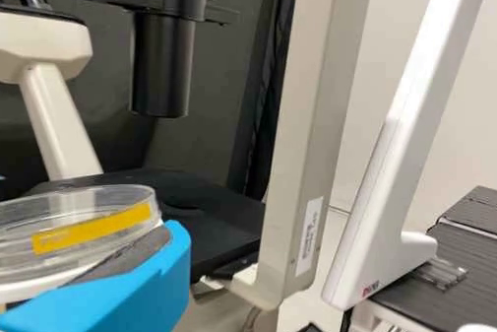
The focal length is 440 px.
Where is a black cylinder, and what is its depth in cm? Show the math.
Location: (161, 37)
Edge pixels: (156, 117), (165, 15)
Size in the image = √((165 - 156)² + (117 - 15)²) = 102 px
Actual size ≈ 7.1 cm
Depth = focal length · actual size / size in the image = 440 · 7.1 / 102 = 30.6 cm
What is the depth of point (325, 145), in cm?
25.7
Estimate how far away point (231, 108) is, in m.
1.093
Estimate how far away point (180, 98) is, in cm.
33.6
